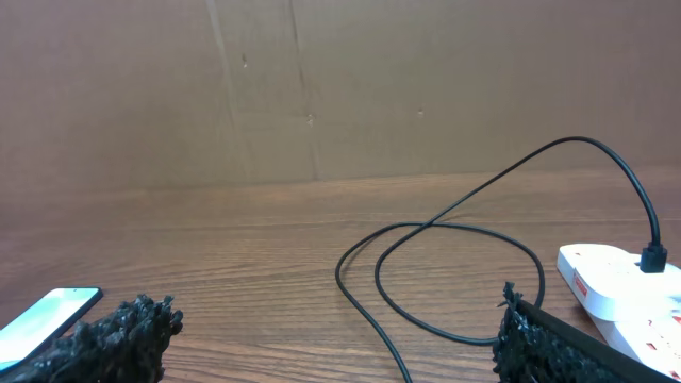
Compared with the jaws, is the power strip on the left or the right? -> Right!
The phone — how far ahead of the fingertips along the approach axis? -> The phone: 20.7cm.
Is the phone leftward or rightward of the gripper? -> The phone? left.
The power strip: still ahead of the fingertips after they advance 22cm in the direction they face? -> no
